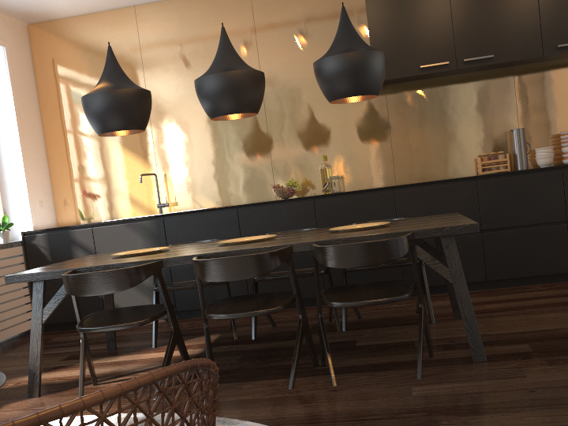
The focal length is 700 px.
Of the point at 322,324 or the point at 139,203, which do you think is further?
the point at 139,203

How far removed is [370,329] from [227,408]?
61.8 inches

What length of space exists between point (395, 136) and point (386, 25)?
0.97m

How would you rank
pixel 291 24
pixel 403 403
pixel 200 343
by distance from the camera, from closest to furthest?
pixel 403 403 < pixel 200 343 < pixel 291 24

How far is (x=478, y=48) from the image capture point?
5.53m

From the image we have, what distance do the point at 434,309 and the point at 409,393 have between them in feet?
6.28

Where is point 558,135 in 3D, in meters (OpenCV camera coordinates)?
(2.31, -0.65, 5.92)

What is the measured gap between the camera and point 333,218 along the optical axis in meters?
5.54

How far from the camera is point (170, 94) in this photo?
21.1ft

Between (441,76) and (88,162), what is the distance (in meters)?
3.29

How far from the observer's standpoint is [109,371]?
4177 millimetres

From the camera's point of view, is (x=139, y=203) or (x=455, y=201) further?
(x=139, y=203)

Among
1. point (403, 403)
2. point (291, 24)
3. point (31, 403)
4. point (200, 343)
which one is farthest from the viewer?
point (291, 24)

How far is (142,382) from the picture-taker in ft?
2.94

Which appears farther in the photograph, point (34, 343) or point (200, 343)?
point (200, 343)

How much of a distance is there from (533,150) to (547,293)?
4.93 ft

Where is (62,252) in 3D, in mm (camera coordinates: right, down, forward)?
(-1877, 339, 5907)

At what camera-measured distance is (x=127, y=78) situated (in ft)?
13.7

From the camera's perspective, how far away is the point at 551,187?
5.27 metres

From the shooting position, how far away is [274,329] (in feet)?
15.9

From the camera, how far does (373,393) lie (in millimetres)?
3078

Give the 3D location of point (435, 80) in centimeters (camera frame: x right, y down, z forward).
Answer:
(130, -113, 605)

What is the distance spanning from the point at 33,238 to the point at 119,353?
177cm
